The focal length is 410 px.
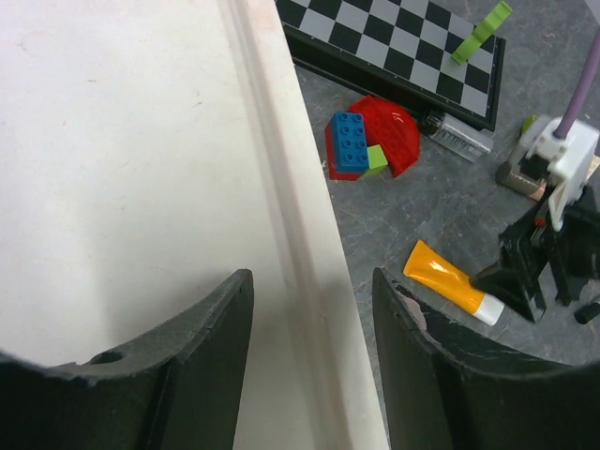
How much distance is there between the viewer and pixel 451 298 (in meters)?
0.43

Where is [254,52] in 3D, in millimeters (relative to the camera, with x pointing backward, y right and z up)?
(-177, -20, 75)

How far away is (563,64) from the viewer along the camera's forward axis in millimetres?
621

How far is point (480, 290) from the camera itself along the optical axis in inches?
15.97

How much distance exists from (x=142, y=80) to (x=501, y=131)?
0.51 m

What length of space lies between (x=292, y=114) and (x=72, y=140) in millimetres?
84

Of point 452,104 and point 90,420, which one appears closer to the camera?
point 90,420

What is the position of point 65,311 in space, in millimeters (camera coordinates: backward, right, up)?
(-136, -78, -29)

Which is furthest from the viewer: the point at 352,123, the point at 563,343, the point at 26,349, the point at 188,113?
the point at 563,343

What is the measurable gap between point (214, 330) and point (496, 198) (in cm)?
49.7

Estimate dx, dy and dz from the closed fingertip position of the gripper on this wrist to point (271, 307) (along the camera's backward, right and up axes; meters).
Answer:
(-0.004, -0.015, -0.012)

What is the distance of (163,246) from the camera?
14.9 cm

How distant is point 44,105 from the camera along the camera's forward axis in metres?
0.15

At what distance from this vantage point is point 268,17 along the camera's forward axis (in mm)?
183

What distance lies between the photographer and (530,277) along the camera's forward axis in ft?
1.05

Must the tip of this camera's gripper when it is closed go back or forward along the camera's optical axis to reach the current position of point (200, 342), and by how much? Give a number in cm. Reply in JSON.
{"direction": "back", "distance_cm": 6.7}

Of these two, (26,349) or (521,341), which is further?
(521,341)

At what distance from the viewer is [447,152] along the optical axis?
0.51m

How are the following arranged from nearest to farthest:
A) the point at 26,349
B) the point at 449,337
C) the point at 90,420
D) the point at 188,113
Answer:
1. the point at 90,420
2. the point at 449,337
3. the point at 26,349
4. the point at 188,113

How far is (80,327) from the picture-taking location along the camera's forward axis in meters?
0.14

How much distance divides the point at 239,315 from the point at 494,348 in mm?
68

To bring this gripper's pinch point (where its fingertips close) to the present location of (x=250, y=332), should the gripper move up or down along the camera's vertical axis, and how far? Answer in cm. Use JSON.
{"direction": "down", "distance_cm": 2.0}

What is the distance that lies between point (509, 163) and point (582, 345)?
238mm

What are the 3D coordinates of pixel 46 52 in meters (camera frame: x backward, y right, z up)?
(-0.159, -0.098, 0.067)

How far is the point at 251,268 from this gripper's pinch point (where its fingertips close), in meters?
0.02

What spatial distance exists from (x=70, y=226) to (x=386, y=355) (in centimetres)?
11.4

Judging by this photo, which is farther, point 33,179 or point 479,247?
point 479,247
